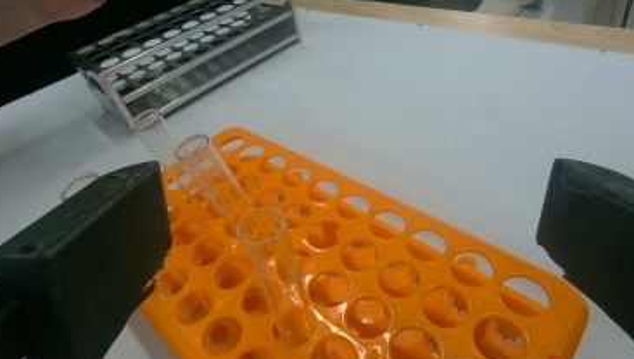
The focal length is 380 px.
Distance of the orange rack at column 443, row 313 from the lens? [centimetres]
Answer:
I'd estimate 15.5 cm.
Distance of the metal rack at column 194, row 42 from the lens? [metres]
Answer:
It's roughly 0.415 m from the lens.
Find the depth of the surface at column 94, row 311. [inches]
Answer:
2.5 in from the camera.
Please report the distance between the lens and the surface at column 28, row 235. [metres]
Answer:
About 0.061 m.
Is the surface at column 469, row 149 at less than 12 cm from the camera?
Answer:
No.
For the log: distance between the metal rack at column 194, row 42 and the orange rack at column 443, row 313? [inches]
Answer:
Straight line: 15.0 in.
